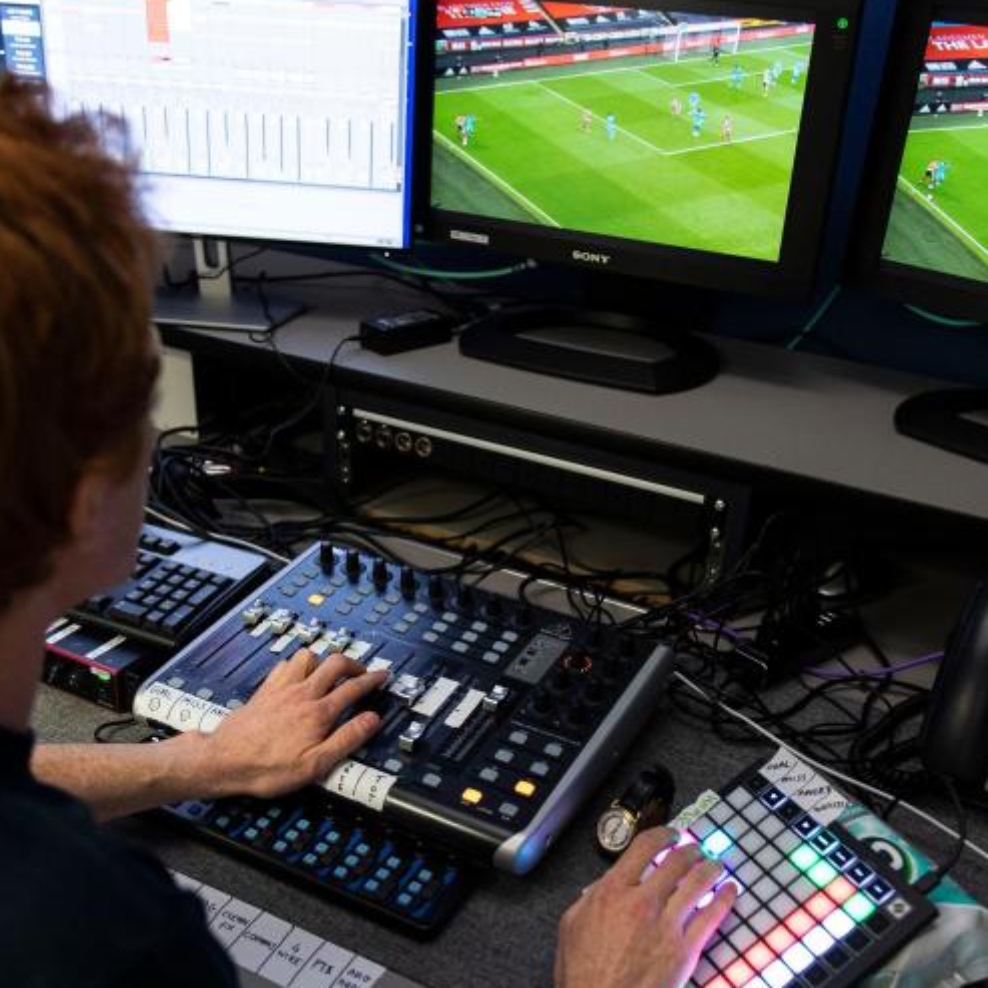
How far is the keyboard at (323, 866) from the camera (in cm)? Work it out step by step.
Edges: (179, 805), (447, 925)
Actual span ≈ 23.7 cm
Span in pixels = √((447 - 179)² + (925 - 805)²) = 294 px
Focal length ≈ 1240 px
Depth = focal length × actual span / span in pixels = 1240 × 23.7 / 294 = 100.0 cm
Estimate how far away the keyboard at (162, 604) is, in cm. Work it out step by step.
Edges: (60, 690), (220, 537)
Actual span ≈ 22.2 cm
Span in pixels = √((220 - 60)² + (690 - 537)²) = 221 px
Depth = focal length × actual span / span in pixels = 1240 × 22.2 / 221 = 124.6 cm
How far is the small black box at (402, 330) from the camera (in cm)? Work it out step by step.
Edges: (356, 339), (461, 322)
Actual span ≈ 13.2 cm
Span in pixels = √((461 - 356)² + (339 - 322)²) = 106 px
Depth = focal length × actual span / span in pixels = 1240 × 13.2 / 106 = 154.4 cm
